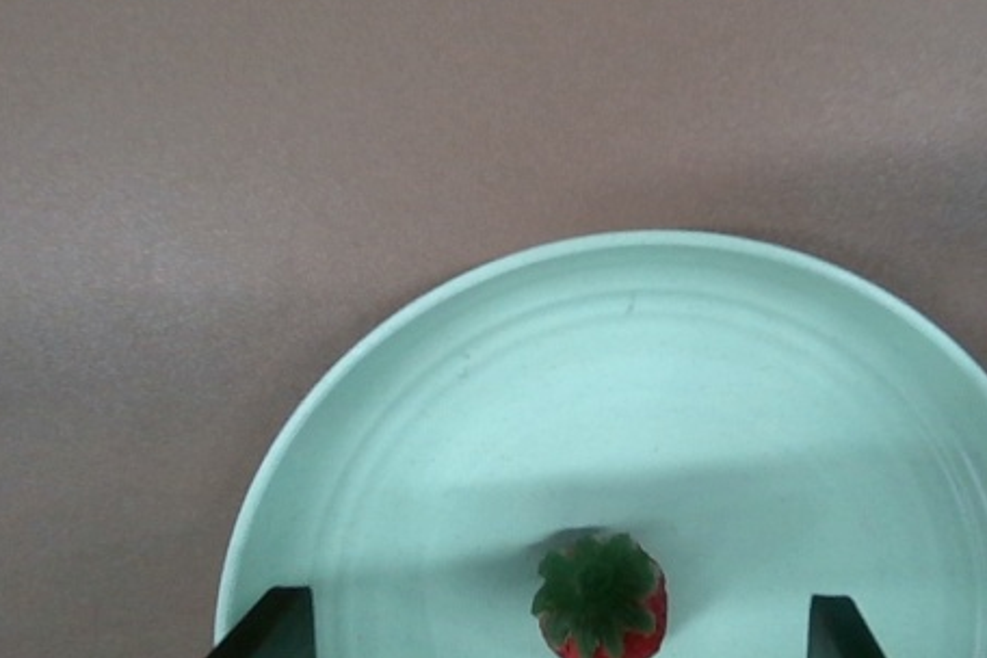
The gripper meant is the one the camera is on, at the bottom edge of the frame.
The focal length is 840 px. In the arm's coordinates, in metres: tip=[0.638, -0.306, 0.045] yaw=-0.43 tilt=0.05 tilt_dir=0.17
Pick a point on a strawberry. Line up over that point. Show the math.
Strawberry: pixel (600, 600)
Spot straight below the gripper: (565, 595)
Offset right in the image ≈ 0.008 m
Offset up in the image ≈ -0.001 m
Image right, in the arm's axes = (cos(yaw), sin(yaw)) = (cos(-0.43), sin(-0.43)) = (0.909, -0.417)
Image up, in the arm's axes = (-sin(yaw), cos(yaw)) = (0.417, 0.909)
Move = offset right * image right + offset up * image up = 0.008 * (0.909, -0.417) + (-0.001) * (0.417, 0.909) = (0.007, -0.004) m
Target = tip + move = (0.638, -0.306) + (0.007, -0.004) = (0.645, -0.310) m
Distance to move = sqrt(0.007^2 + (-0.004)^2) = 0.008 m
Lined up to begin with (within 0.02 m)? 0.008 < 0.02, so yes
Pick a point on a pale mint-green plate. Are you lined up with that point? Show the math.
Pale mint-green plate: pixel (721, 399)
Spot straight below the gripper: (565, 595)
Offset right in the image ≈ 0.039 m
Offset up in the image ≈ 0.041 m
Image right, in the arm's axes = (cos(yaw), sin(yaw)) = (cos(-0.43), sin(-0.43)) = (0.909, -0.417)
Image up, in the arm's axes = (-sin(yaw), cos(yaw)) = (0.417, 0.909)
Move = offset right * image right + offset up * image up = 0.039 * (0.909, -0.417) + 0.041 * (0.417, 0.909) = (0.053, 0.021) m
Target = tip + move = (0.638, -0.306) + (0.053, 0.021) = (0.691, -0.285) m
Distance to move = sqrt(0.053^2 + 0.021^2) = 0.057 m
Lined up (within 0.02 m)? 0.057 >= 0.02, so no
